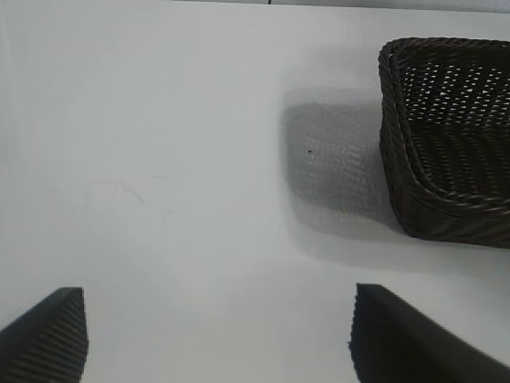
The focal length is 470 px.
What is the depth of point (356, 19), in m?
0.633
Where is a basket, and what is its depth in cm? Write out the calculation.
Location: (446, 86)
Edge pixels: (444, 38), (444, 240)
Size in pixels = 240 - 38 = 202 px
Physical size ≈ 18.6 cm
Distance = focal length × physical size / size in pixels = 470 × 18.6 / 202 = 43.3 cm
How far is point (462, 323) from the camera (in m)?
0.371
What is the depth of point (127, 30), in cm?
60.0
